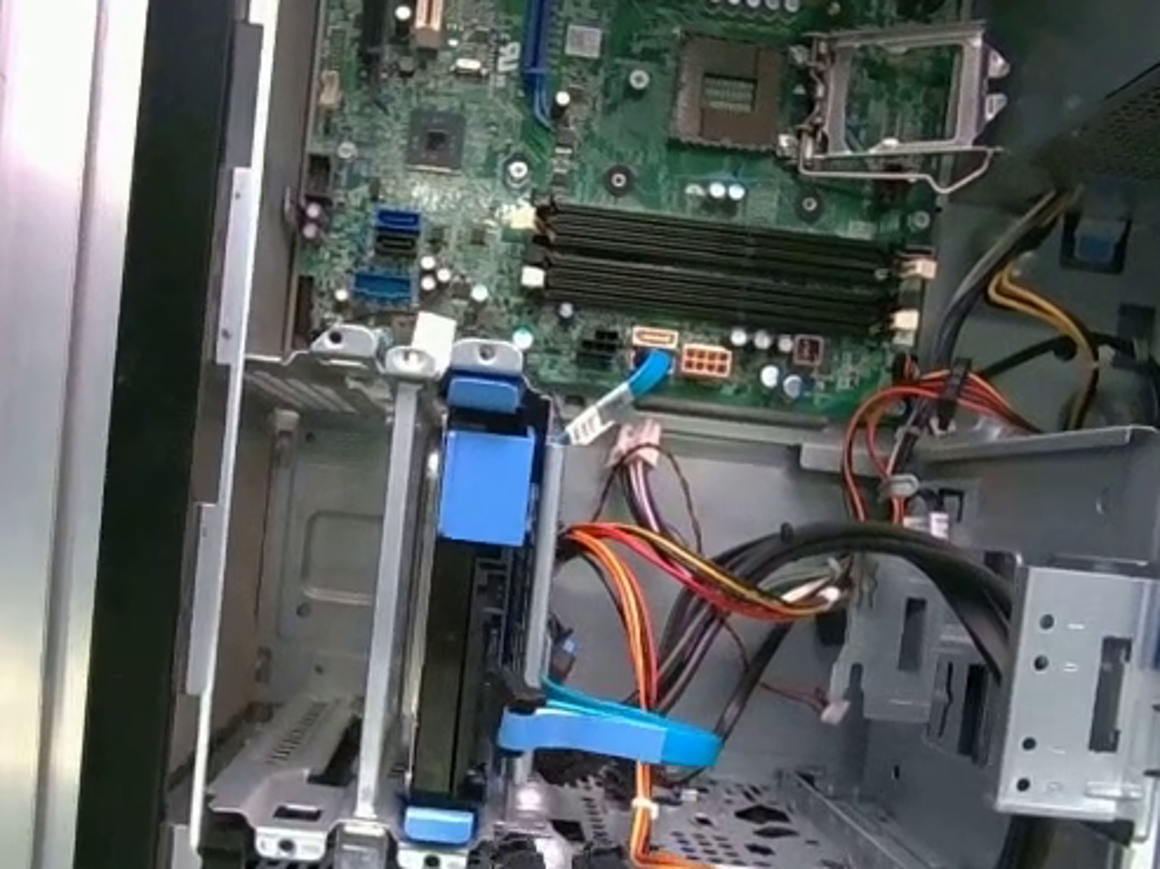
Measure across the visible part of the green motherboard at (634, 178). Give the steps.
Real size: about 24.1 cm
Endpoints: (310, 158), (932, 198)
Size in the image = sqrt((932 - 310)^2 + (198 - 158)^2) = 623 px
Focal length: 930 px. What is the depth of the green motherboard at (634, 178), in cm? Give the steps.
Distance = focal length * real size / size in the image = 930 * 24.1 / 623 = 36.0 cm
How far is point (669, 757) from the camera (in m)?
0.205
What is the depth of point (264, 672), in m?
0.381
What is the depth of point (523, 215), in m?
0.342
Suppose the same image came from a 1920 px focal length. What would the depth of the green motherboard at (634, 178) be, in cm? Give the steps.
Distance = focal length * real size / size in the image = 1920 * 24.1 / 623 = 74.3 cm
